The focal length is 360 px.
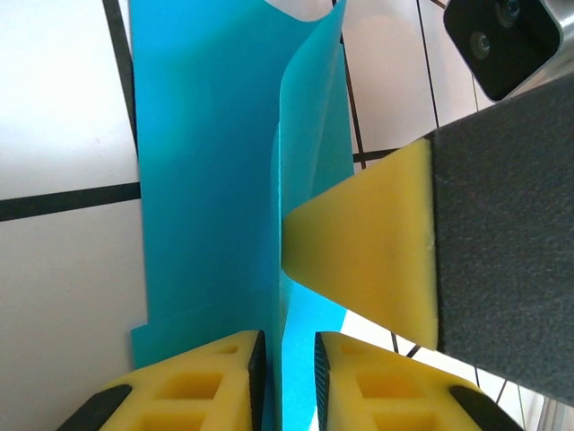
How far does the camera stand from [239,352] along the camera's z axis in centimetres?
7.9

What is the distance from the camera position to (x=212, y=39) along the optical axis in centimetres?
10.3

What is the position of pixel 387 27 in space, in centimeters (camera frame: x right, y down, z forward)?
(5.4, -10.1, 18.8)

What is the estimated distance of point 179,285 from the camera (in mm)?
90

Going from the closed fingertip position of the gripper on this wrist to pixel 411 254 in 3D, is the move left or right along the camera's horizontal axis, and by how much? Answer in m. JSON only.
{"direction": "right", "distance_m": 0.018}

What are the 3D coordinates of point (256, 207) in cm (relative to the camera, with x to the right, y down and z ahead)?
(-0.9, -0.3, 11.1)

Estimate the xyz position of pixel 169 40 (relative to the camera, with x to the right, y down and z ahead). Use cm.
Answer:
(-3.1, -4.7, 9.3)

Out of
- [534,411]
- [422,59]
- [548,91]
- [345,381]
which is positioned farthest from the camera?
[534,411]

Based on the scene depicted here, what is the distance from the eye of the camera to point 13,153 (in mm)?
67

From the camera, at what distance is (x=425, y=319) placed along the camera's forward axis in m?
0.054

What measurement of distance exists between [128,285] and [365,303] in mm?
53

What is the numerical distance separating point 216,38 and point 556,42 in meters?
0.102

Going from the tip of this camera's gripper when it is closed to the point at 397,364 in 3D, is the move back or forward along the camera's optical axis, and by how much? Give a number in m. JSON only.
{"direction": "back", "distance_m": 0.022}

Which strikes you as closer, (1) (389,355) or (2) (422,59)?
(1) (389,355)

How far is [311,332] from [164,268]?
0.059 metres

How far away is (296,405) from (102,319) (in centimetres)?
6.9

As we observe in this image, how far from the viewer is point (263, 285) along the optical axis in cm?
10.9

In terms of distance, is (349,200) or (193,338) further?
(193,338)

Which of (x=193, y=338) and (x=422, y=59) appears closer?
(x=193, y=338)

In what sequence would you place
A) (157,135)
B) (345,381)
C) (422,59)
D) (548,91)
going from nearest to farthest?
1. (548,91)
2. (345,381)
3. (157,135)
4. (422,59)

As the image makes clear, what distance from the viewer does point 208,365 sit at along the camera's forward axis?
0.237 feet

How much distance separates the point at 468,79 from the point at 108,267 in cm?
30.9

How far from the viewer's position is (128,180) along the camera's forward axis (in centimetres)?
8.3

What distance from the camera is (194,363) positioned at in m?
0.073

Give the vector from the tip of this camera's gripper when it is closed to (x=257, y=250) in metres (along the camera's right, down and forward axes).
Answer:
(-0.010, -0.024, 0.016)

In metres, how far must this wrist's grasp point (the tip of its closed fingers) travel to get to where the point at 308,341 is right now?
0.029

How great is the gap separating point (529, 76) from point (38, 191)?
14.7 cm
